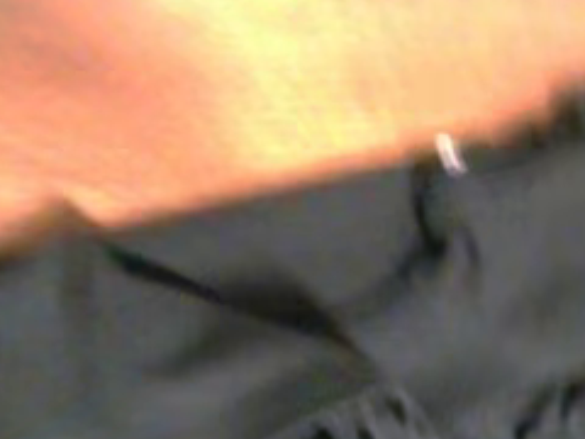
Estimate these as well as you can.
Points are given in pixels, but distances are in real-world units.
Query: Estimate the distance that separates point (264, 381) and point (37, 76). Answer in a sentence.
Result: That's roughly 15.7 cm.
Query: What's the 3D distance point (340, 149) to point (32, 296)? Tell me briefly.
Result: Around 16.2 cm, point to point.
Query: Which one is farther, camera-wise: point (340, 149) or point (32, 296)? Answer in a sentence.
Result: Point (340, 149) is farther.
Query: Next, the distance between point (152, 37) and point (503, 49). Tell me briefly.
Result: roughly 20.2 cm
Query: Is distance camera to point (264, 381) smaller than 70 cm? Yes or no?
Result: yes
Query: Camera distance of point (37, 76)? Tell me briefly.
Result: About 33.0 cm.
Query: I'd like the distance from the camera to point (503, 49). Tell me briefly.
Result: Somewhere near 44.2 cm.
